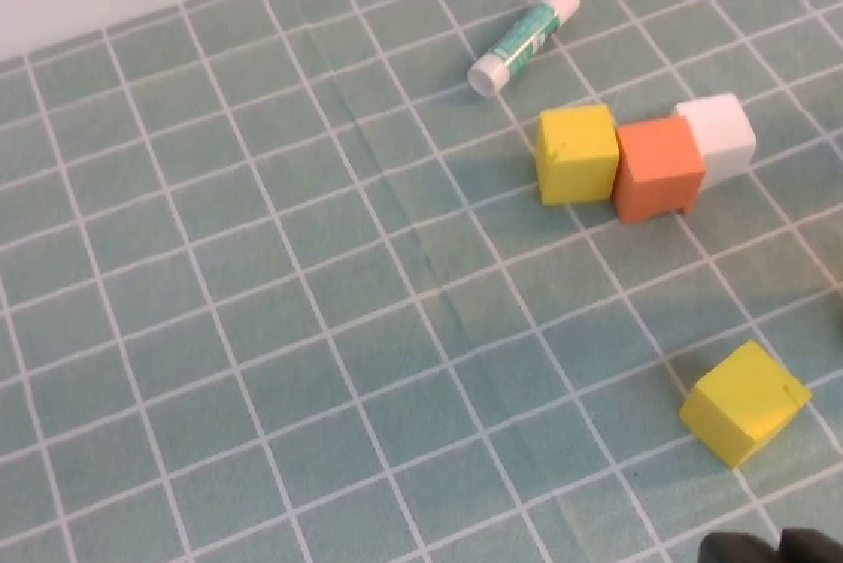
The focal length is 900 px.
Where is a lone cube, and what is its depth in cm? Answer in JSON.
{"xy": [742, 403], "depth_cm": 38.1}
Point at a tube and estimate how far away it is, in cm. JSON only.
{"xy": [521, 47], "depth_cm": 49.8}
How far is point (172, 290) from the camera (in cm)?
45.6
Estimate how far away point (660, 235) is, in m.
0.460
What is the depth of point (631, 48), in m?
0.520
